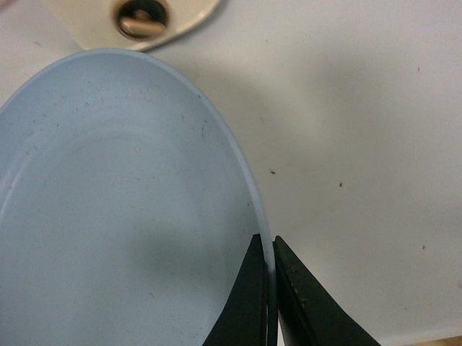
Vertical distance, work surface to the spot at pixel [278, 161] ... 0 centimeters
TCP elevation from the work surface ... 8 centimeters
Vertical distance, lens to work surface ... 19 centimeters
